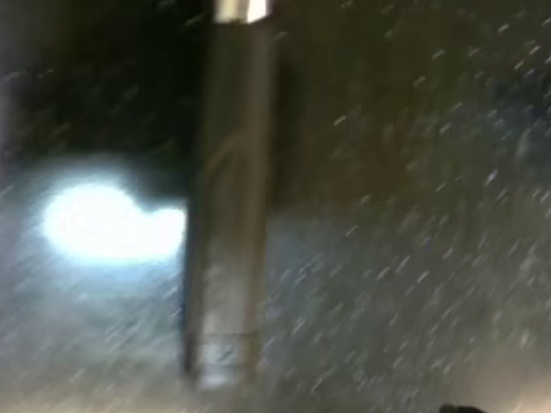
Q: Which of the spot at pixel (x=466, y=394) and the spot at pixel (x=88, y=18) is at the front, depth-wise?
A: The spot at pixel (x=88, y=18)
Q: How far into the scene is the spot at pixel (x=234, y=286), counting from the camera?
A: 5.3 inches
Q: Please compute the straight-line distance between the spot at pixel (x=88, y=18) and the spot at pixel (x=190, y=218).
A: 1.7 inches
